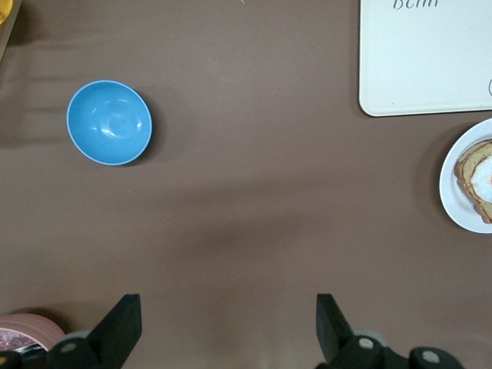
If this photo were rotated 180 degrees, which side would the white plate at x=458, y=207 be on, left or right?
Answer:
left
If an object at the centre and the white plate at x=458, y=207 were listed from right to left, would the white plate at x=458, y=207 be listed after or before the centre object?
Answer:
before
